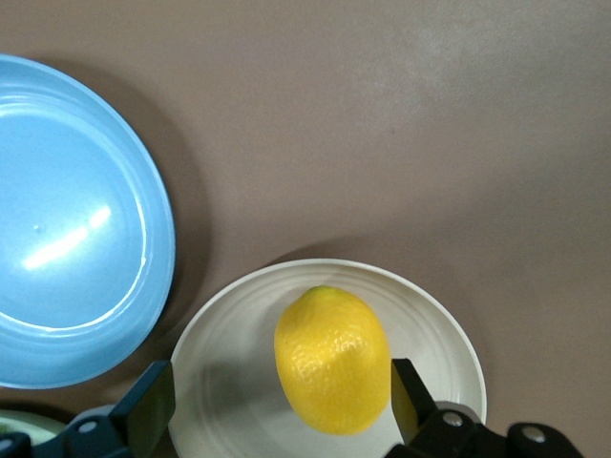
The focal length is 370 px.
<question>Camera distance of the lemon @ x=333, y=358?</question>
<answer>18.9 cm</answer>
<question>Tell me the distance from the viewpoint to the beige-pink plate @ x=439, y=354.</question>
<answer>22.9 cm</answer>
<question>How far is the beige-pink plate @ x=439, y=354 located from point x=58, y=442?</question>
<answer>19.9 cm</answer>
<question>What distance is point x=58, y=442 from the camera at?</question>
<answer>10.0 cm</answer>
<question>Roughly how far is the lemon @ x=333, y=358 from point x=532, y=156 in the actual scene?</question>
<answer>16.3 cm</answer>
